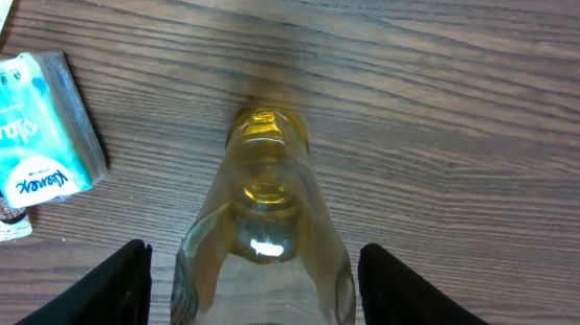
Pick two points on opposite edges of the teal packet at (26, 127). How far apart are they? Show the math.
Actual size ≈ 7.5 cm
Opposite edges: (0, 61), (56, 200)
Size in the image = √((56 − 0)² + (200 − 61)²) = 150 px
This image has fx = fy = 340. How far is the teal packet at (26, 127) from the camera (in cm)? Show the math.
Distance from the camera = focal length × actual size / size in the image = 340 × 7.5 / 150 = 17.0 cm
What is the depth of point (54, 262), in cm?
22.2
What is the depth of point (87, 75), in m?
0.19
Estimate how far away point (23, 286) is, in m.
0.23
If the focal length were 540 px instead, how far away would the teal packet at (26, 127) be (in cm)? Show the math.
Distance from the camera = focal length × actual size / size in the image = 540 × 7.5 / 150 = 27.0 cm
